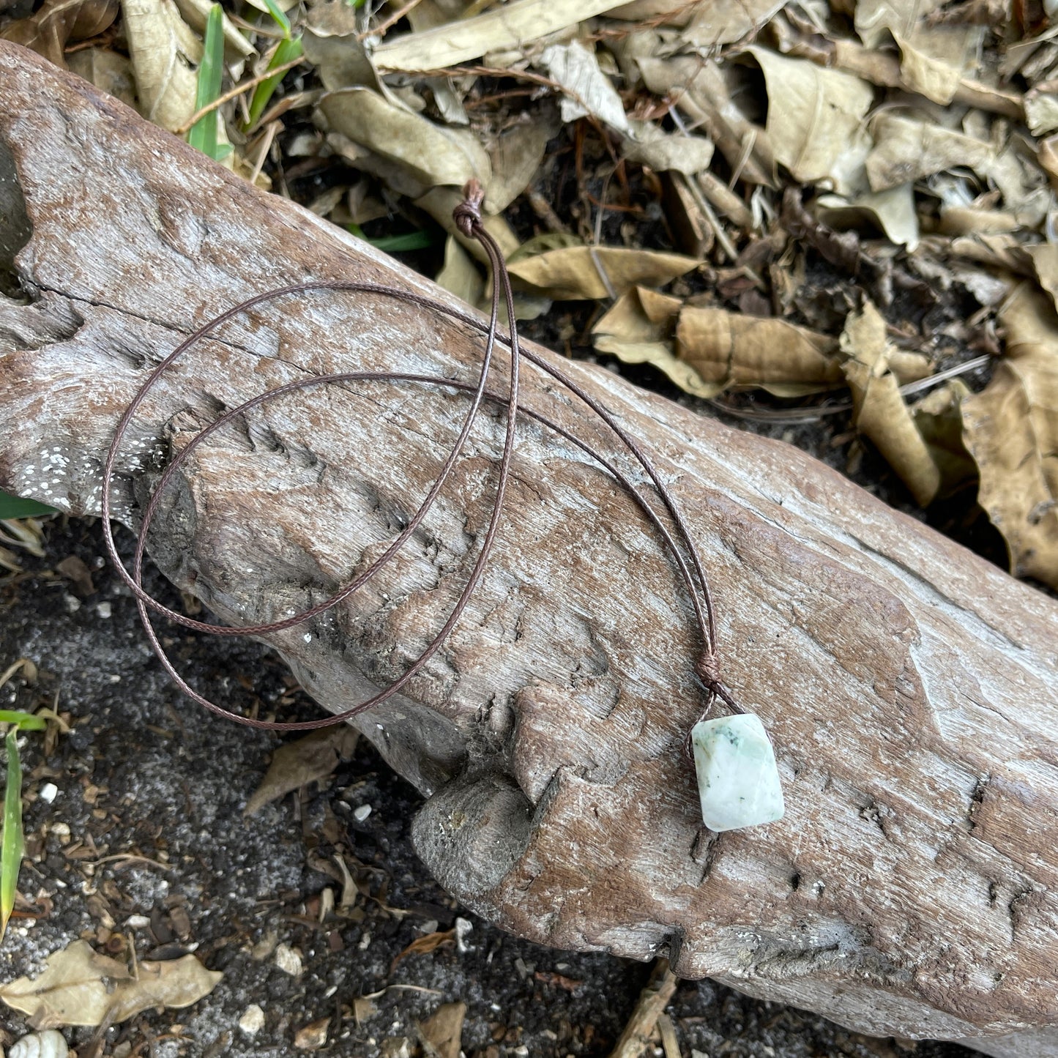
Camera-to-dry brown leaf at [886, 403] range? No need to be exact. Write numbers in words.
Three hundred forty-eight millimetres.
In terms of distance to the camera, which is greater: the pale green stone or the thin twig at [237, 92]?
The thin twig.
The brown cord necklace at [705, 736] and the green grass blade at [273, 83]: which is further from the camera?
The green grass blade.
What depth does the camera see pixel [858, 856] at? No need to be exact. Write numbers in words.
Two hundred seventy-one millimetres.
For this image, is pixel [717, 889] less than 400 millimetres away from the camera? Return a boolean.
True
